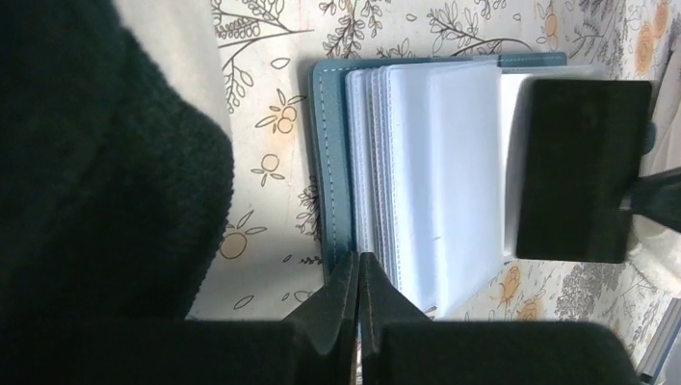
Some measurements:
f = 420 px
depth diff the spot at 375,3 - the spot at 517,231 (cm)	-5
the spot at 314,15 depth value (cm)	13
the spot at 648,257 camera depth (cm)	34
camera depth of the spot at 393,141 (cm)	14
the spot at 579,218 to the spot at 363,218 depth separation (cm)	4
